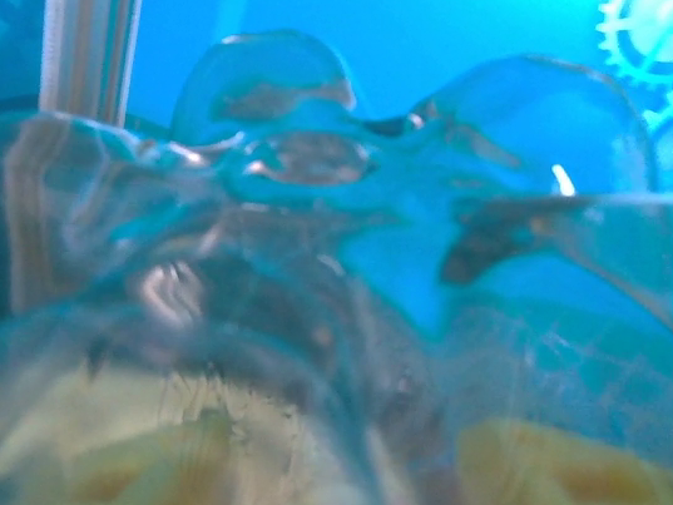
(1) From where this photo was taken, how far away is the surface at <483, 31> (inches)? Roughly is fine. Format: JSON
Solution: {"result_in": 12}
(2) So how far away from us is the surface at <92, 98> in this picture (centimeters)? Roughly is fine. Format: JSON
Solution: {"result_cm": 33}
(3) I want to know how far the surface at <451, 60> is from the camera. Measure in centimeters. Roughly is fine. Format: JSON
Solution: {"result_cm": 31}
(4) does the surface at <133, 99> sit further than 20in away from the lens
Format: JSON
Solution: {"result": false}
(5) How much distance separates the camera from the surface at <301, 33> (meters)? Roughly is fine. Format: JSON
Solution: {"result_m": 0.31}
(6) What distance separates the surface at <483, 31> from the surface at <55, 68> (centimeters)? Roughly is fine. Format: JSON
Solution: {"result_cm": 27}
